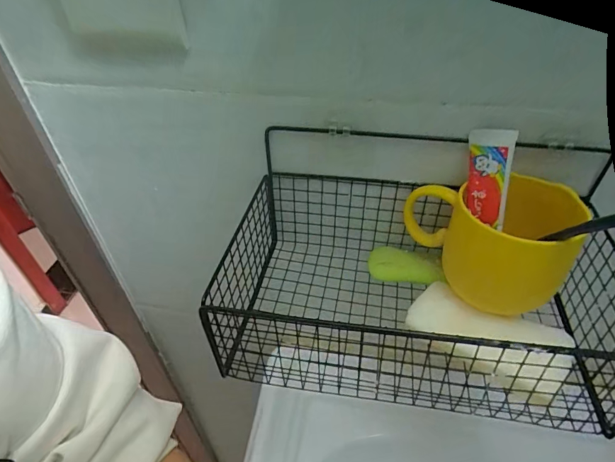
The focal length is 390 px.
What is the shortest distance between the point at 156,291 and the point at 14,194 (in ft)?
0.62

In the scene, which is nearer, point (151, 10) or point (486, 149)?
point (486, 149)

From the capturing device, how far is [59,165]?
37.7cm

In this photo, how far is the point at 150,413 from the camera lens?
0.31 m

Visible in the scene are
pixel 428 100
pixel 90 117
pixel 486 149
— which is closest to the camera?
pixel 486 149

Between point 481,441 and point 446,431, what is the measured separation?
3.9 centimetres

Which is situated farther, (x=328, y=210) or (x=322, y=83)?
(x=328, y=210)

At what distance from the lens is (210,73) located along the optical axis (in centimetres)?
29.5

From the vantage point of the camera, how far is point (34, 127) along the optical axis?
1.147 ft

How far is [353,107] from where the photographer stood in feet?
1.01

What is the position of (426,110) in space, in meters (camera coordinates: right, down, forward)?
(0.097, -0.099, 0.324)

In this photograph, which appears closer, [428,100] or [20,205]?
[428,100]

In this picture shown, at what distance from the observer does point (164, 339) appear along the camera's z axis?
587mm

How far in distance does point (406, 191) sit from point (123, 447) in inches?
11.67

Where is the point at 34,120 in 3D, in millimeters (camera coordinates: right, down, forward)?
(-239, -97, 345)

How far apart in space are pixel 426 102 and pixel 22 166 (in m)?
0.38

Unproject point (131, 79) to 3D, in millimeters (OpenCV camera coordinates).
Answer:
(-146, -125, 327)

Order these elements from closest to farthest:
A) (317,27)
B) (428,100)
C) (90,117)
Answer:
(317,27) < (428,100) < (90,117)

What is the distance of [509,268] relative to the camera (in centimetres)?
27.4

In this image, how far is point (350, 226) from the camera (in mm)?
382

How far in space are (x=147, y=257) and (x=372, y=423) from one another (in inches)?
13.21

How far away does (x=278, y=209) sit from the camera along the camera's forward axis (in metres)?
0.38

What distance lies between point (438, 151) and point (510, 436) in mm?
348
